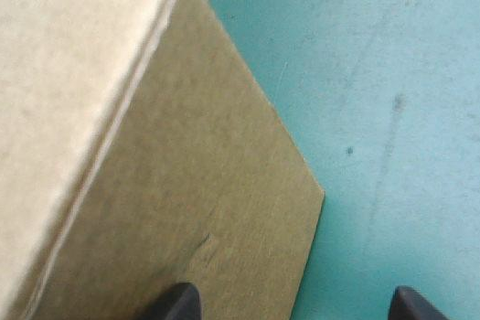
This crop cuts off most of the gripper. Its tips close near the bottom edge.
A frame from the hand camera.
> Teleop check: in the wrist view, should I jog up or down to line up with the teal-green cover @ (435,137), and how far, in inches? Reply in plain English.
Just 0.7 inches up.
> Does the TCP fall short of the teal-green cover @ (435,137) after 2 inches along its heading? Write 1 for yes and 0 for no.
1
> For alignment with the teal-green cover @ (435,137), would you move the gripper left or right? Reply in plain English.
That's right.
